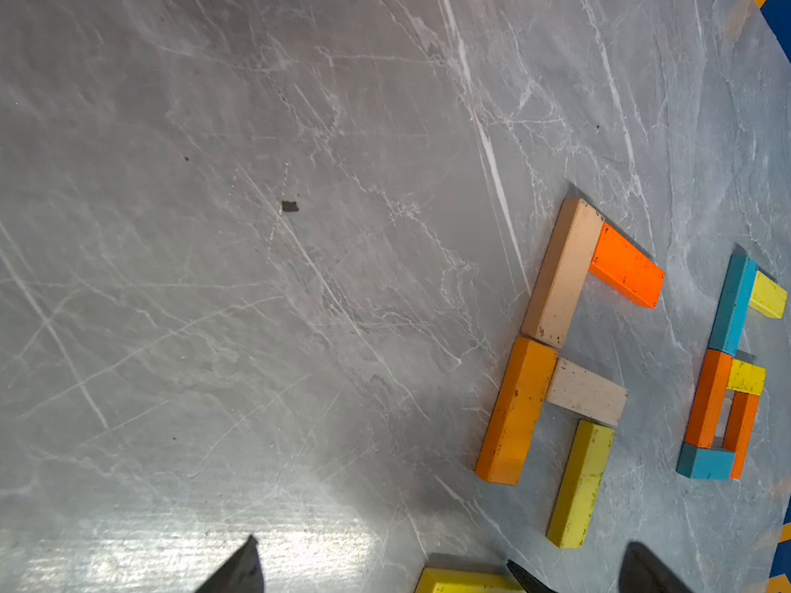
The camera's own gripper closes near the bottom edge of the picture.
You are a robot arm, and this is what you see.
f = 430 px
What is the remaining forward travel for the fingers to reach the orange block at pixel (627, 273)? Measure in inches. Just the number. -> 9
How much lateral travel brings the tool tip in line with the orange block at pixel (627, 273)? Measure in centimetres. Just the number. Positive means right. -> +13
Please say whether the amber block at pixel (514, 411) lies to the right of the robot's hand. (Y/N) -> Y.
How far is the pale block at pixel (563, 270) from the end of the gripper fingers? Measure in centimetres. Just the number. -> 21
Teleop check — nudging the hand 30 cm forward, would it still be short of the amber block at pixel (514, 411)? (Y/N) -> N.
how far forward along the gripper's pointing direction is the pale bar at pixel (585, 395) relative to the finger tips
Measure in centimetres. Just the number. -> 19
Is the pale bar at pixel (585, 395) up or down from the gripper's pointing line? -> down
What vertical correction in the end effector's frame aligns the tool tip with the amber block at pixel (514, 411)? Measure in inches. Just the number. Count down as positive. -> +3
